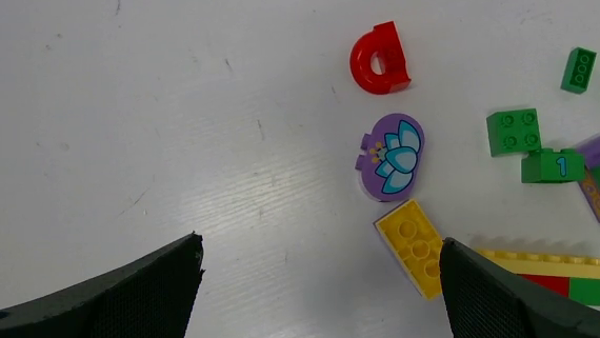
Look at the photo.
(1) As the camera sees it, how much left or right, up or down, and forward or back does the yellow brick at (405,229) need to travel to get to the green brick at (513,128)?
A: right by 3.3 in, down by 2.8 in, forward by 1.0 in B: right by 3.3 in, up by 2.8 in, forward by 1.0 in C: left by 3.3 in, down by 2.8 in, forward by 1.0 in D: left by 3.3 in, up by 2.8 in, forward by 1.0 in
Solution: B
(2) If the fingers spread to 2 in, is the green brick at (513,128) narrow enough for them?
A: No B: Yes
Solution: B
